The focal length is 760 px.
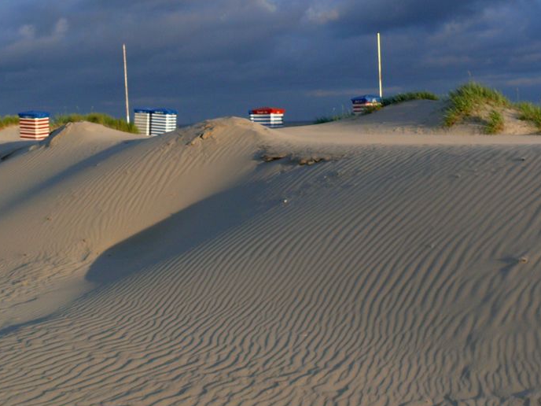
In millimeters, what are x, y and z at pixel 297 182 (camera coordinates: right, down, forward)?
(363, -269, 10242)

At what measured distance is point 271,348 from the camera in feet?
20.5

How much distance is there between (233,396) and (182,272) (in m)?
3.29

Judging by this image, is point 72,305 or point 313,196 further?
point 313,196

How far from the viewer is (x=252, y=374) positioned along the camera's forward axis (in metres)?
5.73

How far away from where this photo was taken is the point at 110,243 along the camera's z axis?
1090cm

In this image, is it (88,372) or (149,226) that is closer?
(88,372)

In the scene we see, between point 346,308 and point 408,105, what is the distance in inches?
632

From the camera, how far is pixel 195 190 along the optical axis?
1169 cm

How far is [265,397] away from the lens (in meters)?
5.30

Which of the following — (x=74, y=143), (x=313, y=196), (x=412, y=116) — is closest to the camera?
(x=313, y=196)

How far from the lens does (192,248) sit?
927 cm

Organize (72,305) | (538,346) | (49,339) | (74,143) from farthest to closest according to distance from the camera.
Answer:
1. (74,143)
2. (72,305)
3. (49,339)
4. (538,346)

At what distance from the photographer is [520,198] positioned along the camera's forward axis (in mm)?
7467

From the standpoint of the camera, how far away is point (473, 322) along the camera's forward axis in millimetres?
5965

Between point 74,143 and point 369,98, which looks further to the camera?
point 369,98

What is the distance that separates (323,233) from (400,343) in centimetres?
239

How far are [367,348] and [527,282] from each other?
1385mm

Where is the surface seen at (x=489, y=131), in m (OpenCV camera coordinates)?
(5.22, -1.71, 18.44)

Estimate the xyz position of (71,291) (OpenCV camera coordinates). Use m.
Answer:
(-2.37, 1.05, 8.89)

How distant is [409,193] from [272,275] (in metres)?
1.86

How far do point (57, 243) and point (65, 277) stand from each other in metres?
1.47

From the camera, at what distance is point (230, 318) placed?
7.03 m
